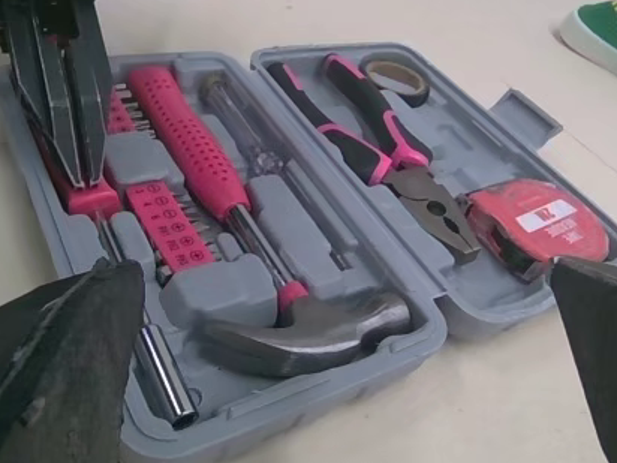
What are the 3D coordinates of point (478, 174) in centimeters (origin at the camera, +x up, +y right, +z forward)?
(2.9, 8.6, 29.8)

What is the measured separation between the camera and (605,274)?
0.277 feet

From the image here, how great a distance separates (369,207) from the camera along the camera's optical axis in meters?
0.242

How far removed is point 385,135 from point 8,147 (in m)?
0.169

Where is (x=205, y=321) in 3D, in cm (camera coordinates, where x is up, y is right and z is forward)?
(-2.9, -3.3, 19.0)

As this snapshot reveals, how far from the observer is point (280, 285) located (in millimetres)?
209

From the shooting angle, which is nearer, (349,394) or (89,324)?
(89,324)

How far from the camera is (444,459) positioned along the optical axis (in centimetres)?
19.6

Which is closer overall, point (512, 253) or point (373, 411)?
point (373, 411)

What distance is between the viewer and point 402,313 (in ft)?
0.678

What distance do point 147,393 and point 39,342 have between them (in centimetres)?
11.5

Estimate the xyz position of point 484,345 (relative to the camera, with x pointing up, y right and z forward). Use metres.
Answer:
(-0.046, 0.070, 0.236)

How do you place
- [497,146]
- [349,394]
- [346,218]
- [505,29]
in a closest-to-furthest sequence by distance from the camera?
1. [349,394]
2. [346,218]
3. [497,146]
4. [505,29]

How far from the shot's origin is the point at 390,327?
20.4cm

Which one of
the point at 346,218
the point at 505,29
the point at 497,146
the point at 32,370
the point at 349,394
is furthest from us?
the point at 505,29

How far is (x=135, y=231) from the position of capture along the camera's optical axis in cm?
20.9

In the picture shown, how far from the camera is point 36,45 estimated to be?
0.687ft

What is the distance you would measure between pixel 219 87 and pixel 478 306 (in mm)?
161

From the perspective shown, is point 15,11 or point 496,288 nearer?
point 15,11

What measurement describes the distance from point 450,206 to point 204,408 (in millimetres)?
143

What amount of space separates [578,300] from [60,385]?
0.075m

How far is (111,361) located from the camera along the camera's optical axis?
0.083 metres

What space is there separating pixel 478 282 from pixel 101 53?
176mm
